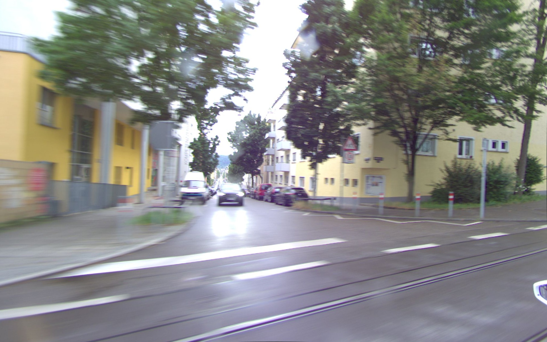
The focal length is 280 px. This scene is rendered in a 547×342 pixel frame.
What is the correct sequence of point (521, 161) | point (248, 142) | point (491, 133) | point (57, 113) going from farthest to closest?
point (248, 142)
point (491, 133)
point (521, 161)
point (57, 113)

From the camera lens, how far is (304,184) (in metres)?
29.6

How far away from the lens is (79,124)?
1620 cm

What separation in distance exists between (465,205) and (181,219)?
1260 cm

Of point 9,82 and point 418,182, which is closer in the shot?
point 9,82

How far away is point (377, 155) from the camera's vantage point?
17.0m

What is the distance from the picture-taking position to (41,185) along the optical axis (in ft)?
29.5

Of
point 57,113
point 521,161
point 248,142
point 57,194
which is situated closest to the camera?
point 57,194

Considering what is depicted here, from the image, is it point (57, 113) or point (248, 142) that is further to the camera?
point (248, 142)

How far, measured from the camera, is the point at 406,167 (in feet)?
50.9

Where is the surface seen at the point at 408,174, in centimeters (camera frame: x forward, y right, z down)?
(1560, 737, 6)

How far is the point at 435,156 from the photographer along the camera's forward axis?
1787 cm

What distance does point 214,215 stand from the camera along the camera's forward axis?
1118 centimetres

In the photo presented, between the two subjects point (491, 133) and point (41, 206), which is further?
point (491, 133)

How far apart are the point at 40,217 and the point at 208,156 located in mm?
27079

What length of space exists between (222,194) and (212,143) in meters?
16.3

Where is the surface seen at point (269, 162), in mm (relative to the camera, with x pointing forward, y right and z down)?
(52520, -1078, -1819)

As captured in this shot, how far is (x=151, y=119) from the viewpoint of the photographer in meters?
10.9

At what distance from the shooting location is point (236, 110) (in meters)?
13.2

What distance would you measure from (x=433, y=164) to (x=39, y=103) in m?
22.0

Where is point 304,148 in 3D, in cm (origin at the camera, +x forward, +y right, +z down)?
(1709, 177, -141)

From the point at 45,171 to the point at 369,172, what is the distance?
16073mm

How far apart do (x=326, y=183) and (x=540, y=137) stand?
15104 millimetres
